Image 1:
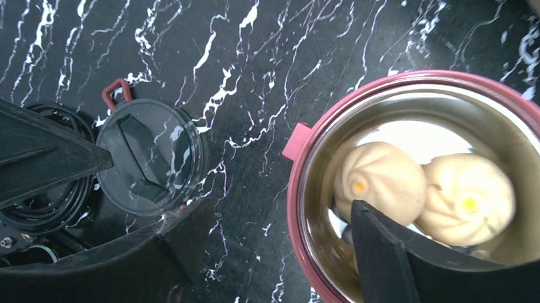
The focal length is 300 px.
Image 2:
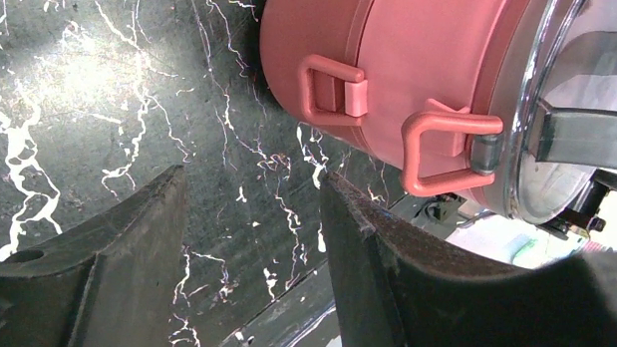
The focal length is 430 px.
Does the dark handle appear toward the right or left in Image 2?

Right.

